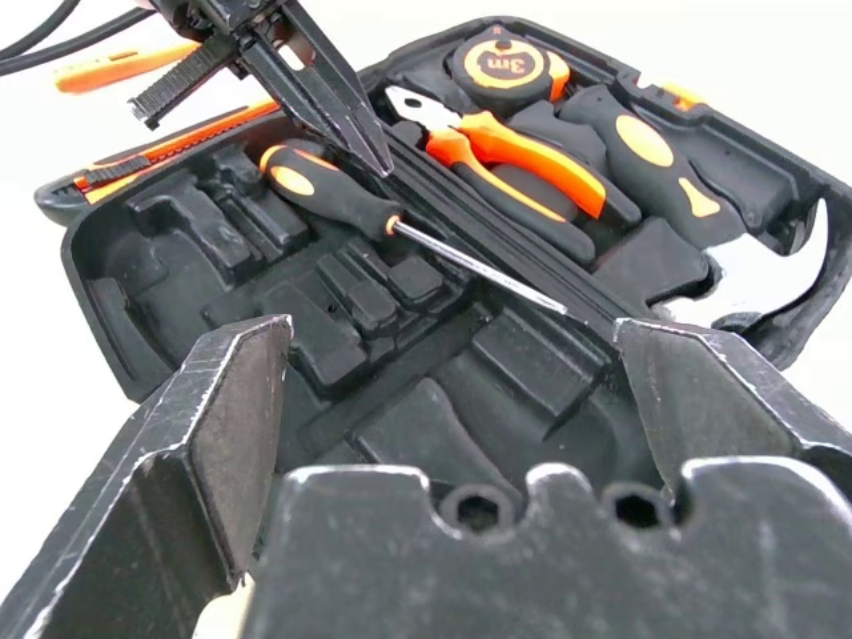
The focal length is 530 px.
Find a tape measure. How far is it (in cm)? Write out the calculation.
Location: (501, 69)
Edges: (458, 49), (555, 99)
Apparent span = sqrt((555 - 458)^2 + (99 - 49)^2) = 109 px
Actual span ≈ 6.4 cm
Distance from the camera = focal length * actual span / apparent span = 530 * 6.4 / 109 = 31.1 cm
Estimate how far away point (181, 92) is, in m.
0.21
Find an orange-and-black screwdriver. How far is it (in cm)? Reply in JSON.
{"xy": [302, 179], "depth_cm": 24.6}
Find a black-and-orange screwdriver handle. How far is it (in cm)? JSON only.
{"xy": [655, 173], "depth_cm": 23.8}
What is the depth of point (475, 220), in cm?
22.8
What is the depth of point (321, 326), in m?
0.20
